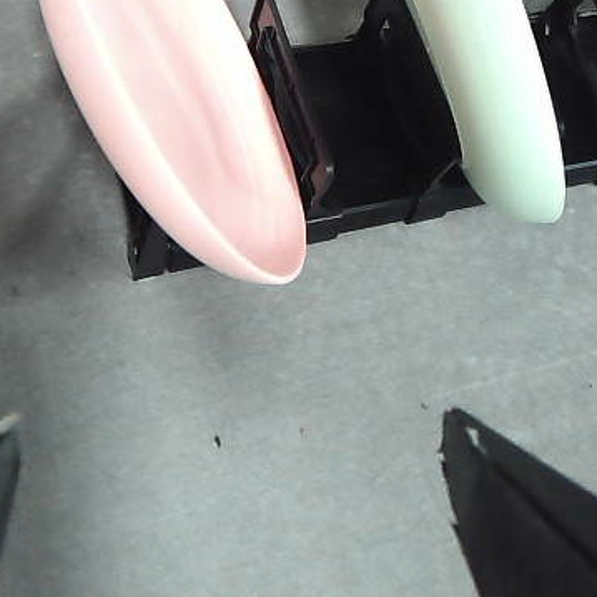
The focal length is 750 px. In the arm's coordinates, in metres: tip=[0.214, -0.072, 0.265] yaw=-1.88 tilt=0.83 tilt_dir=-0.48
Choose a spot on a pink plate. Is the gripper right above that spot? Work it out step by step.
Pink plate: pixel (150, 50)
Going straight down, the gripper lands at: (138, 557)
Gap right in the image ≈ -0.012 m
Gap up in the image ≈ 0.189 m
Image right, in the arm's axes = (cos(yaw), sin(yaw)) = (cos(-1.88), sin(-1.88)) = (-0.304, -0.953)
Image up, in the arm's axes = (-sin(yaw), cos(yaw)) = (0.953, -0.304)
Move = gap right * image right + gap up * image up = -0.012 * (-0.304, -0.953) + 0.189 * (0.953, -0.304) = (0.184, -0.046) m
Goal = tip + move = (0.214, -0.072) + (0.184, -0.046) = (0.398, -0.118) m
Length of the move = sqrt(0.184^2 + (-0.046)^2) = 0.190 m
Lined up (within 0.02 m)? 0.190 >= 0.02, so no
